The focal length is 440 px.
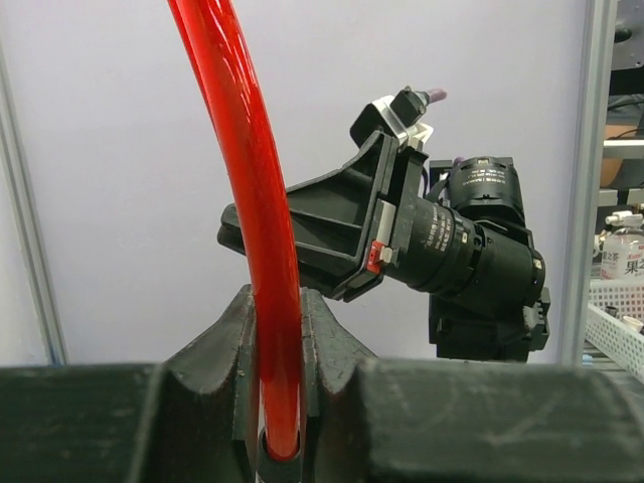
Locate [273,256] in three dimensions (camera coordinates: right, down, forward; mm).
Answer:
(-12, 4, 106)

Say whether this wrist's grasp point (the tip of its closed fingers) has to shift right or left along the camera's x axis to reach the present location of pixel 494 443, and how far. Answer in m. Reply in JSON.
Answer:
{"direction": "right", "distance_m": 0.028}

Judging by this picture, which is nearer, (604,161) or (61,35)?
(61,35)

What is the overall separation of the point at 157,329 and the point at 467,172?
72.8 centimetres

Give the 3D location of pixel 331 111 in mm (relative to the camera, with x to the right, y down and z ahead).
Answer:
(15, -219, 736)

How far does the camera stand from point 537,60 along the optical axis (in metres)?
0.697

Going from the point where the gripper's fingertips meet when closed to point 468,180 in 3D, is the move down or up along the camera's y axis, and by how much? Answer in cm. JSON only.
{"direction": "up", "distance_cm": 6.4}

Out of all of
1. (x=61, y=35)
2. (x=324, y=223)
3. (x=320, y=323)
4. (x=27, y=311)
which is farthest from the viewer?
(x=27, y=311)

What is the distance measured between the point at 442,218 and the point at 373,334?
23.49 inches

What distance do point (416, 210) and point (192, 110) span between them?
60.1 centimetres

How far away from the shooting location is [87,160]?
31.18 inches

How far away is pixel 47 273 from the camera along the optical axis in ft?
2.807

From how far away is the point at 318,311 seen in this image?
118 millimetres

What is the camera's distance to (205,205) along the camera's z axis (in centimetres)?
79.6

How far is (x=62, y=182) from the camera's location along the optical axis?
2.645 ft

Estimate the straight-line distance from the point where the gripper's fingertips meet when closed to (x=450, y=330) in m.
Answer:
0.228

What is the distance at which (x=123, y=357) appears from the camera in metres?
0.890

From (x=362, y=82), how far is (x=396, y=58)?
63mm

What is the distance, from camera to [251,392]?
95 mm

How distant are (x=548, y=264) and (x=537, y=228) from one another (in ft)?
0.226

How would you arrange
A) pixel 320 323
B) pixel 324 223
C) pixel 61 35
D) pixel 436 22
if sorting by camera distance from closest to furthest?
1. pixel 320 323
2. pixel 324 223
3. pixel 436 22
4. pixel 61 35

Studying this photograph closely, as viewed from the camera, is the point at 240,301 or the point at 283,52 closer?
the point at 240,301

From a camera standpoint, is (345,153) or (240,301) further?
(345,153)

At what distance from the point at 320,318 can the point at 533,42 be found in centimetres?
73.9

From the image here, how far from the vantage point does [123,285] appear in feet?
2.784

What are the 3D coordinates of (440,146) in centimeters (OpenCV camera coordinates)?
(19.4, -15.8, 73.9)

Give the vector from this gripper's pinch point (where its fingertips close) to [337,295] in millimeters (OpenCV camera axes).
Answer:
(25, 16, 135)
